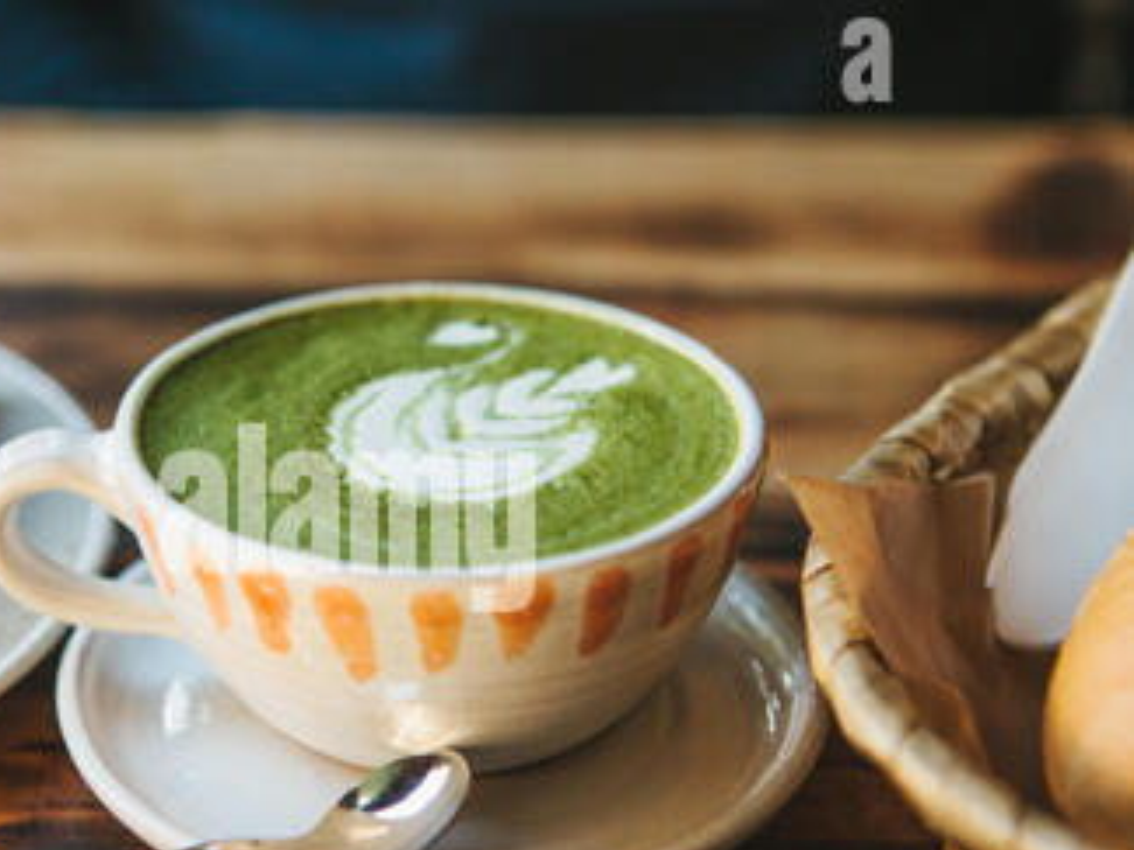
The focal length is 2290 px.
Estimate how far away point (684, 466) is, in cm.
40.0
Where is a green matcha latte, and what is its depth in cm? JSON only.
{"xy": [435, 428], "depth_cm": 41.9}
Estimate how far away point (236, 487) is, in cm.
39.9
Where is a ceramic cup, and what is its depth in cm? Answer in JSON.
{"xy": [365, 613], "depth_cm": 37.0}
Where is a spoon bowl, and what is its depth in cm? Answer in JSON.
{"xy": [379, 820], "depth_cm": 37.9}
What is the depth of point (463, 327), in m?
0.455
